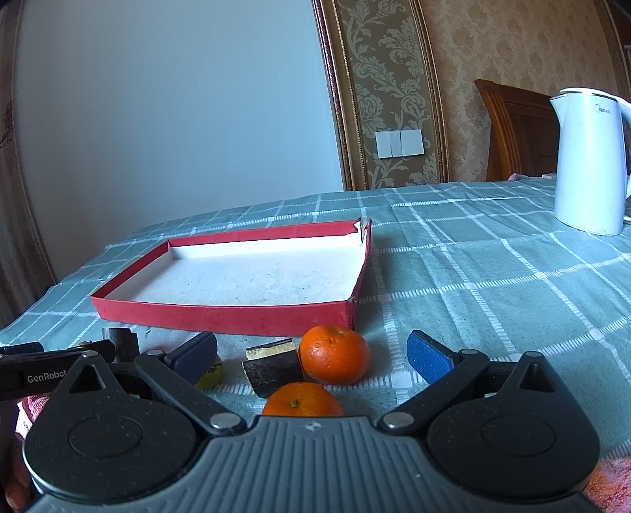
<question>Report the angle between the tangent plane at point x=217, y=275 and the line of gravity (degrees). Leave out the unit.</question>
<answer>89</answer>
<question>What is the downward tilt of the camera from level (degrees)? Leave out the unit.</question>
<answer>23</answer>
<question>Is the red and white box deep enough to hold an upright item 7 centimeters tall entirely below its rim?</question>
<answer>No</answer>
